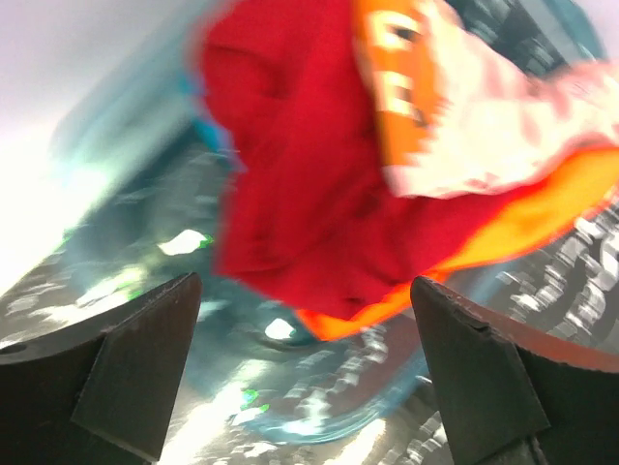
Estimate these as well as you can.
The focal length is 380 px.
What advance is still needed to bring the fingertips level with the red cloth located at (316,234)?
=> ~0.059 m
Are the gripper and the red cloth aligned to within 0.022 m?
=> no
